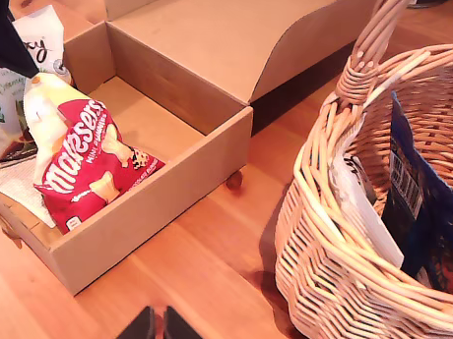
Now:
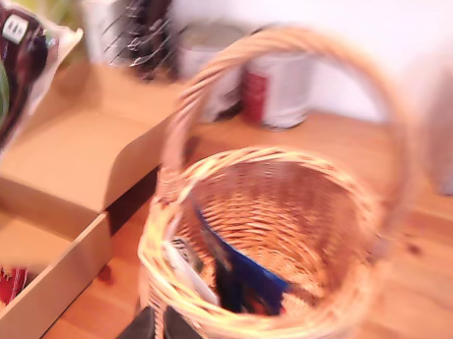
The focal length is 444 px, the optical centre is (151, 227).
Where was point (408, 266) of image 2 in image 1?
out of view
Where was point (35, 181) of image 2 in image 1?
[175, 53]
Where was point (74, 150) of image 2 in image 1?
[228, 20]
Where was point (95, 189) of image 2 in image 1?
[247, 73]
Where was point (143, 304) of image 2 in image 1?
[280, 232]
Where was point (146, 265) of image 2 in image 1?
[301, 187]
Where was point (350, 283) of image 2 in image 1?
out of view
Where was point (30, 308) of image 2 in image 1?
[143, 204]
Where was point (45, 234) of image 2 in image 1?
[175, 120]
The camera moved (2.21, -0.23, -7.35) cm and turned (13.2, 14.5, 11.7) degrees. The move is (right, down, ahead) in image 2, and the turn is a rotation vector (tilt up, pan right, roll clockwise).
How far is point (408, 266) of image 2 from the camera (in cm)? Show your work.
Match in image 1: out of view, so can't triangulate
Estimated depth ≈ 48.5 cm
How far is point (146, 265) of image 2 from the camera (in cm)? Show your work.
Match in image 1: (301, 187)
Lens distortion: small
Corrected for the turn = (301, 187) rotated by (-13.2, -14.5, -11.7) degrees = (183, 272)
Disparity in x = 183 - 146 = 37 px
Pixels from centre = 183 - 151 = 32 px
Depth = (focal length · move right - pixels from centre · move ahead) / disparity = (444 · 2.21 - 32 · (-7.35)) / 37 = (981.24 - (-235.2)) / 37 = 1216.44 / 37 = 32.9 cm
